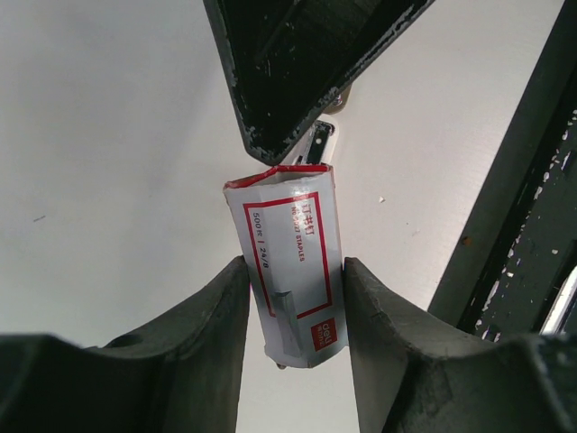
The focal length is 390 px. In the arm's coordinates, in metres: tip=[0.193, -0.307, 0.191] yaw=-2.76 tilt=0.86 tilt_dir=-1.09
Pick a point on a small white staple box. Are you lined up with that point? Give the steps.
Small white staple box: pixel (281, 200)
Where the gripper would land if lowered straight down: (297, 264)
Gap right in the image ≈ -0.002 m
Gap up in the image ≈ 0.025 m
Image right, in the arm's axes = (cos(yaw), sin(yaw)) = (cos(-2.76), sin(-2.76)) = (-0.928, -0.372)
Image up, in the arm's axes = (-sin(yaw), cos(yaw)) = (0.372, -0.928)
Move = gap right × image right + gap up × image up = -0.002 × (-0.928, -0.372) + 0.025 × (0.372, -0.928) = (0.011, -0.022) m
Goal = tip + move = (0.193, -0.307) + (0.011, -0.022) = (0.204, -0.329) m
Distance to move = √(0.011² + (-0.022)²) = 0.025 m
Lined up (within 0.02 m)? 0.025 ≥ 0.02, so no
